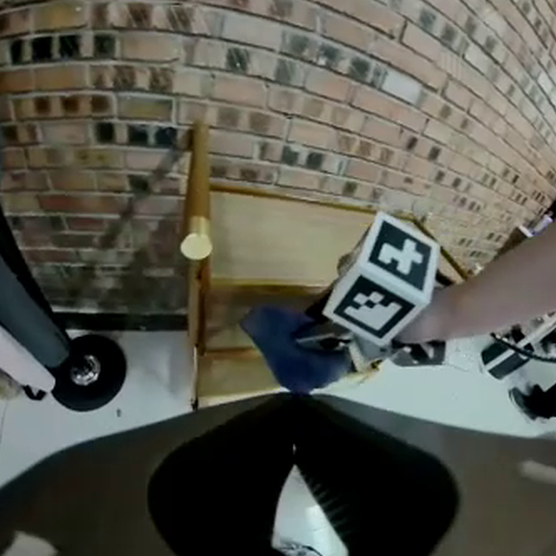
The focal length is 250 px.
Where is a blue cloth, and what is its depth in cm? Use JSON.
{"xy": [300, 370], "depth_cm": 30.0}
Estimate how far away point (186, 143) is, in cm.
49.4
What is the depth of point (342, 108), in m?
0.512
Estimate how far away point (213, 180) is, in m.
0.574
